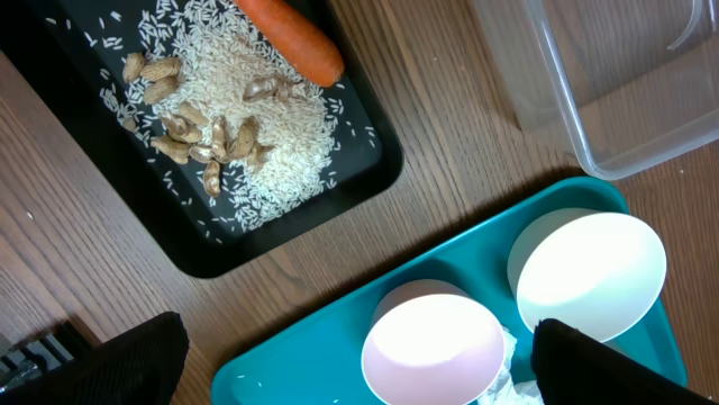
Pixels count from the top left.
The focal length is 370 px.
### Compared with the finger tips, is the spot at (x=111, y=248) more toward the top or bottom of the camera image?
top

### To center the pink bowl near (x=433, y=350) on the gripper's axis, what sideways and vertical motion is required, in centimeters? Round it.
7 centimeters to the right, then 21 centimeters down

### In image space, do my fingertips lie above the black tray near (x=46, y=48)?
no

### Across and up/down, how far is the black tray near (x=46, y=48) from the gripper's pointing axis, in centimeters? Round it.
21 centimeters to the left, then 6 centimeters up

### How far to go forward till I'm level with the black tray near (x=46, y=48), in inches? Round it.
~8 inches

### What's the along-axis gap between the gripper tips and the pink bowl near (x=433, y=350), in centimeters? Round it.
~18 centimeters

